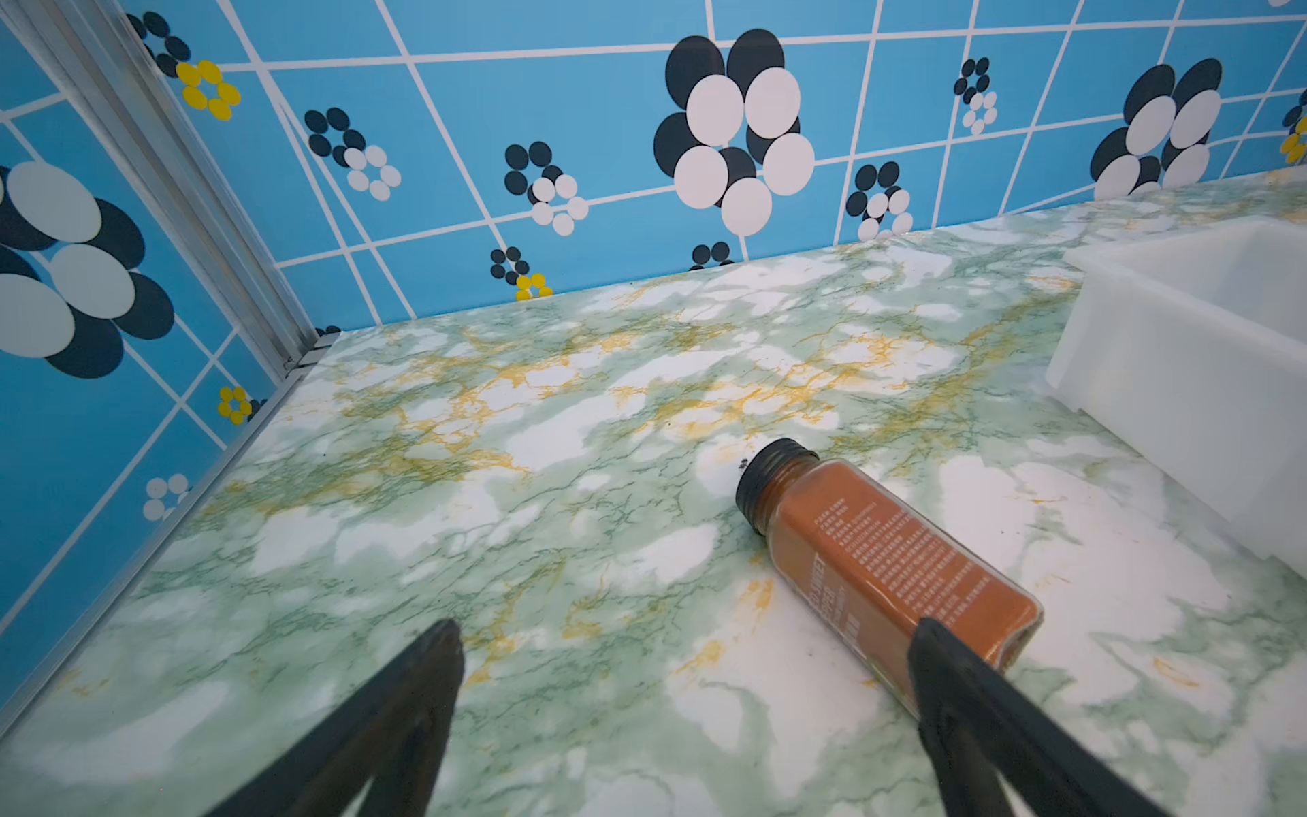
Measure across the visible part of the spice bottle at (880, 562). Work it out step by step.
Real size ≈ 5.2 cm
Edges: (832, 628), (917, 513)
Size in pixels = √((917 - 832)² + (628 - 513)²) = 143 px
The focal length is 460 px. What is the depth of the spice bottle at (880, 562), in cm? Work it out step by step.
Depth = focal length · real size / size in pixels = 460 · 5.2 / 143 = 16.7 cm
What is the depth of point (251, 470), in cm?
29.7
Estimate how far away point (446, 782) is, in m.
0.161
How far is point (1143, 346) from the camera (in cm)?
22.1
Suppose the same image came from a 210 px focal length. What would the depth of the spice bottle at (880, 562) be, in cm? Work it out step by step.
Depth = focal length · real size / size in pixels = 210 · 5.2 / 143 = 7.6 cm
